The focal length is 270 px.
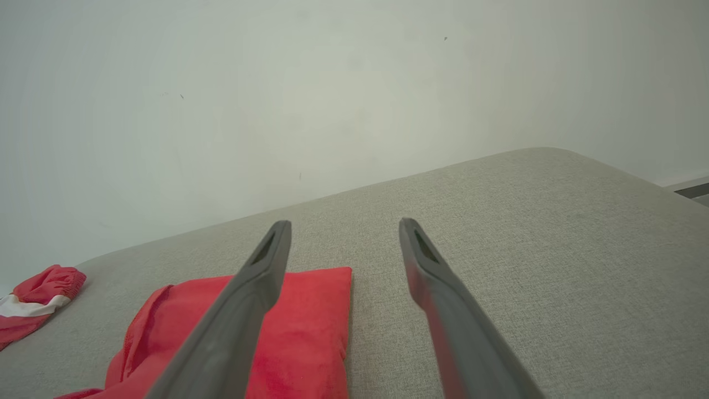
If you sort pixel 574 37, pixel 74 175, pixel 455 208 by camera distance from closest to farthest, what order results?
pixel 455 208
pixel 574 37
pixel 74 175

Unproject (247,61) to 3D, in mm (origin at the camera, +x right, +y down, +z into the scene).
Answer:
(-224, -323, 547)

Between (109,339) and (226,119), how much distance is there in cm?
47.4

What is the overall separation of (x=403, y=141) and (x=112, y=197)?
0.754 m

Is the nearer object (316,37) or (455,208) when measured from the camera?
(455,208)

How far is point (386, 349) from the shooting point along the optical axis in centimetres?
20.4

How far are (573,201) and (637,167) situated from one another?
22.43 inches

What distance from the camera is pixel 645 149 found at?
0.618 meters

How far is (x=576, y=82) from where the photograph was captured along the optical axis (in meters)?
0.559

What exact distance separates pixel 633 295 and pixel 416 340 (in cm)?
16.2

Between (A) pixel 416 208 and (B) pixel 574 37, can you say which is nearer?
(A) pixel 416 208

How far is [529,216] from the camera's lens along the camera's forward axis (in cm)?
29.1

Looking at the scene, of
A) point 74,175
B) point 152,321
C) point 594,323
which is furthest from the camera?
point 74,175

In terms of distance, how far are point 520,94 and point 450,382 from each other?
678 mm

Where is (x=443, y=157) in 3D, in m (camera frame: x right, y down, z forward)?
(0.203, -0.145, 0.635)

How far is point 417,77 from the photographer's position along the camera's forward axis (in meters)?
0.560

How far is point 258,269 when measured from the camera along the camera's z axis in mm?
83

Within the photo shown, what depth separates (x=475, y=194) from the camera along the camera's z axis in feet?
1.181

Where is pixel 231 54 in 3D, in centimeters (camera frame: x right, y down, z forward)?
(-25.4, -33.4, 54.1)

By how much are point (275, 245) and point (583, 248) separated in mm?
272

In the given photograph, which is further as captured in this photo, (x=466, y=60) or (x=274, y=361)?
(x=466, y=60)

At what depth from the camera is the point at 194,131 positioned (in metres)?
0.610

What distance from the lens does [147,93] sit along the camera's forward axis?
573 mm
